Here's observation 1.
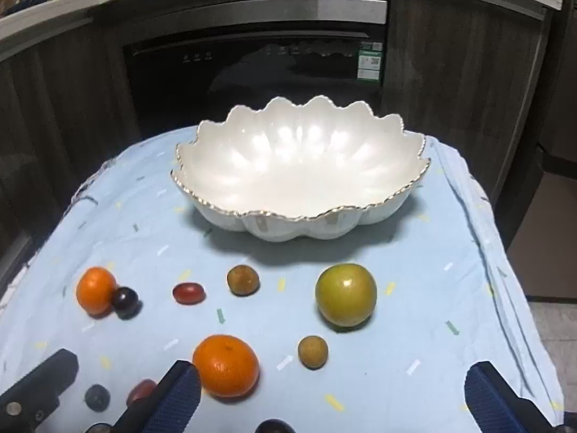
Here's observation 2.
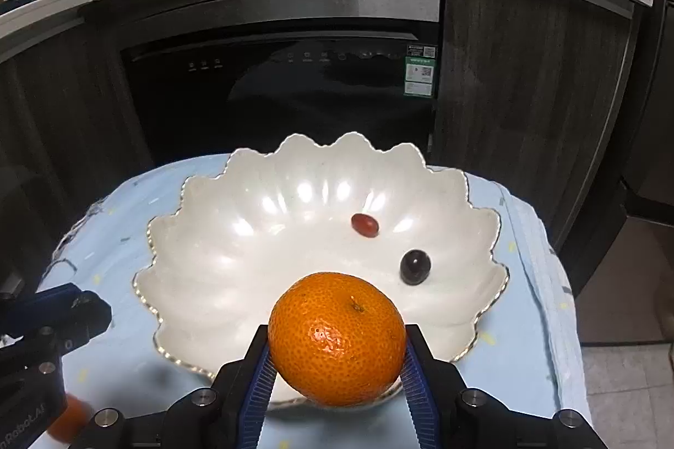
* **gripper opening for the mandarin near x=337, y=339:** 0.043 m
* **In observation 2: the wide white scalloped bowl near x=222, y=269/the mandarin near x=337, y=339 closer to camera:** the mandarin
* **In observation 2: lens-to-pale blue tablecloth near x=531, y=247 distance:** 0.304 m
